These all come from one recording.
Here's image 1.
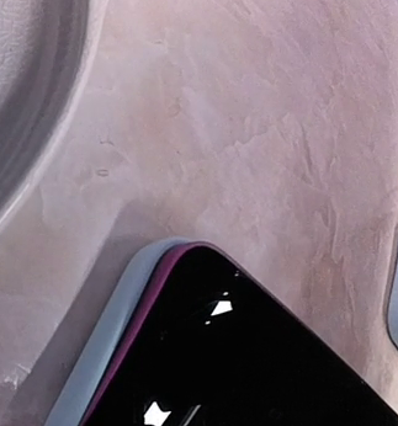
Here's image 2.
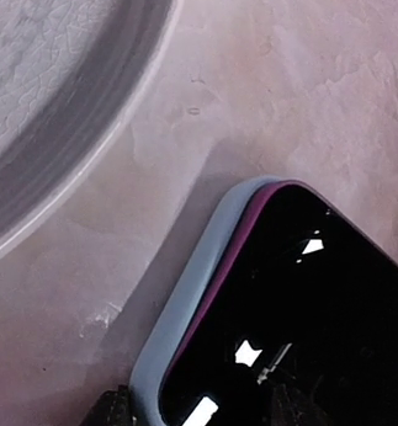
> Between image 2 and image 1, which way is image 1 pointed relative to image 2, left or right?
Right.
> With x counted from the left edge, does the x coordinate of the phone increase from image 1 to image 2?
Yes.
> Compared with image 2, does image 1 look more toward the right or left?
Right.
